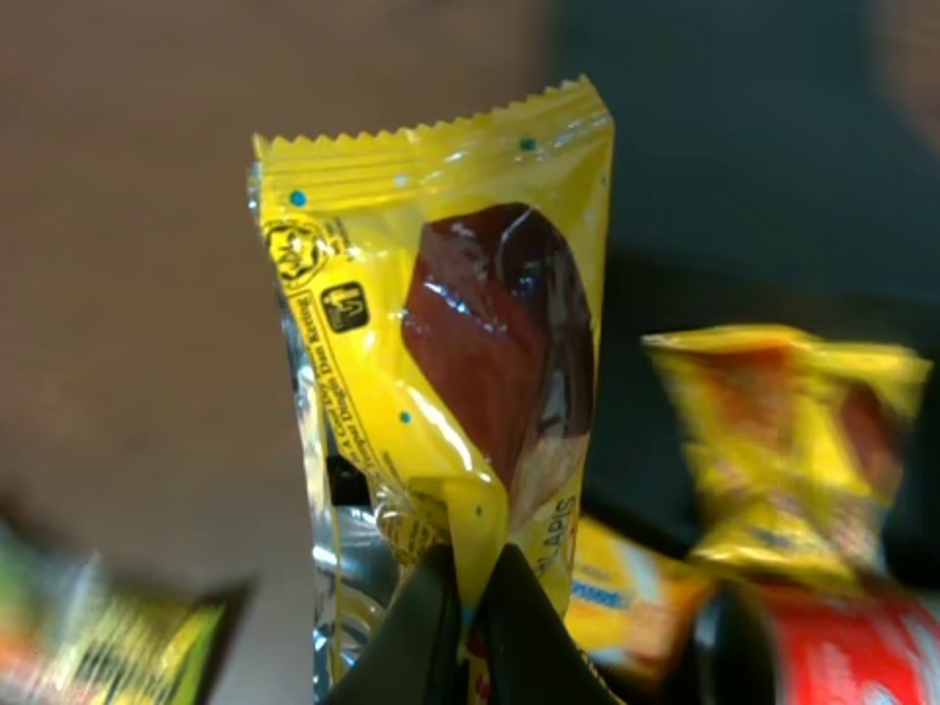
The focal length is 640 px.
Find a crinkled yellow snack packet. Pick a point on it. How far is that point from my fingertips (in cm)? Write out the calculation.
Where the fingertips would meet: at (462, 577), depth ≈ 9.5 cm
Crinkled yellow snack packet: at (435, 224), depth ≈ 8.7 cm
Ahead = object depth − fingertip depth = 8.7 − 9.5 = -0.8 cm
Right of the fingertips ≈ -0.3 cm
Down from the fingertips ≈ -5.1 cm
Straight-line distance = √(ahead² + right² + down²) = √((-0.8)² + (-0.3)² + (-5.1)²) = 5.2 cm
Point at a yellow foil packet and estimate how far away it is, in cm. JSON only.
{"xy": [641, 594], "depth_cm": 25.0}
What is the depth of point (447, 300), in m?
0.09
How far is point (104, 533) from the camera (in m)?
0.27
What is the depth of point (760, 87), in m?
0.34
